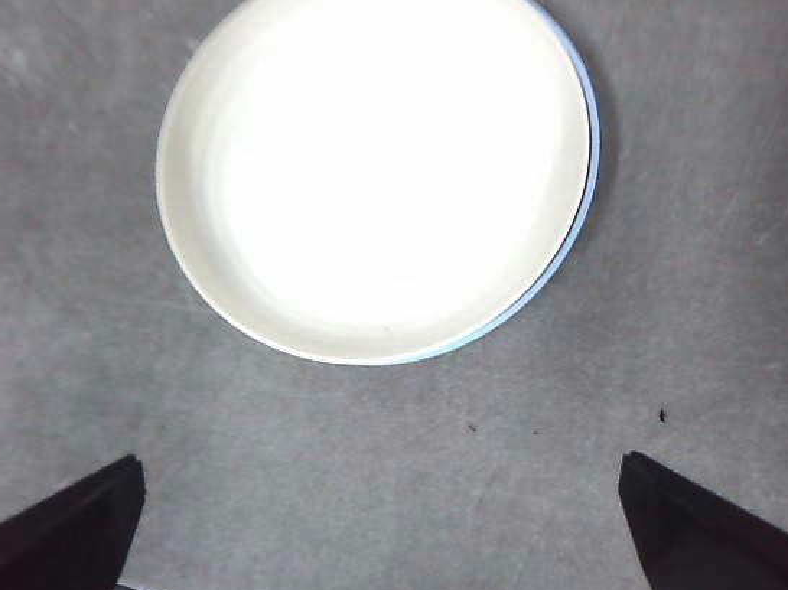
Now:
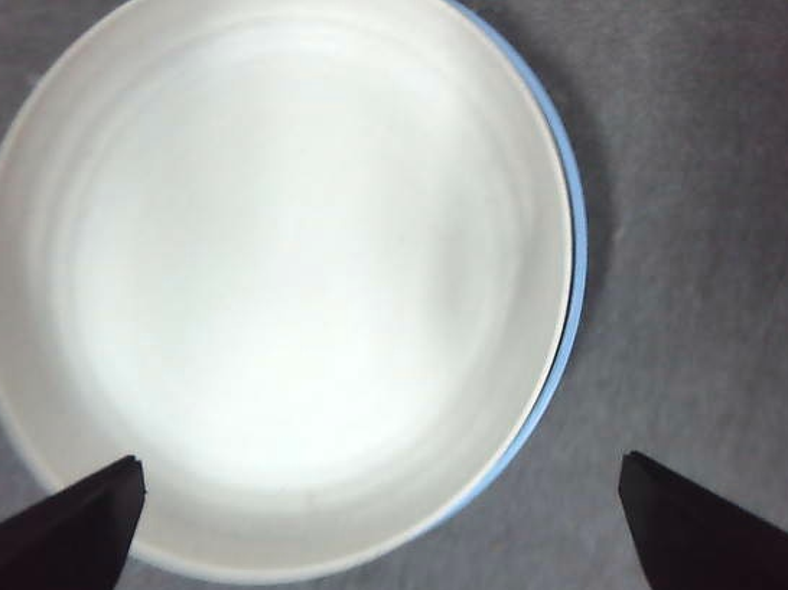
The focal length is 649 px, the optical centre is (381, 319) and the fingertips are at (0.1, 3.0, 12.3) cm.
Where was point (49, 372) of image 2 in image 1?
[198, 231]
